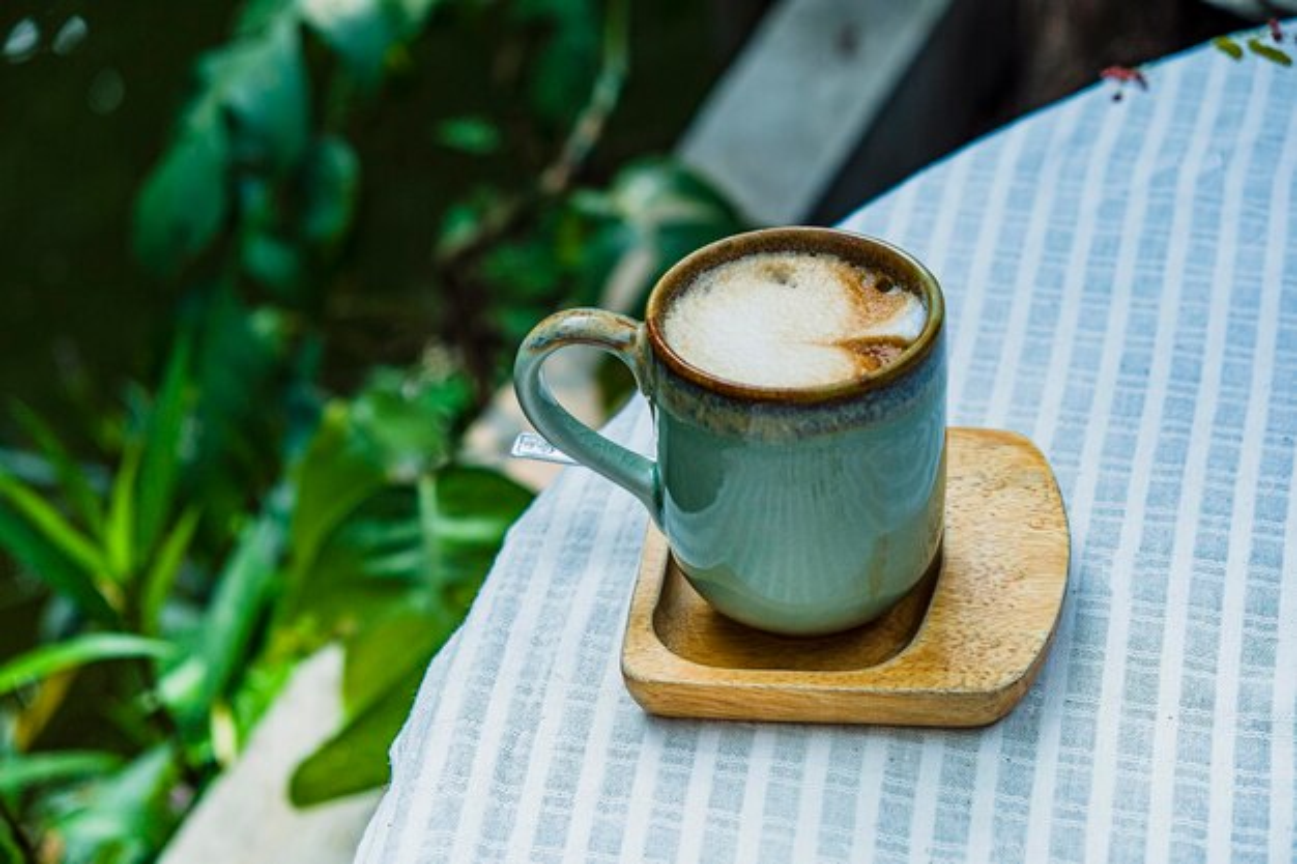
Give me the width of the mug handle, please.
[A] 0.04 m [B] 0.07 m
A

The wooden coaster at (900, 649) is how far from the milk foam at (792, 322)?
[A] 0.04 m [B] 0.22 m [C] 0.10 m
C

How long is it, the mug rim at (806, 245)?
[A] 0.15 m [B] 0.08 m
B

How long do you think the mug handle is?
[A] 0.07 m [B] 0.04 m [C] 0.02 m
A

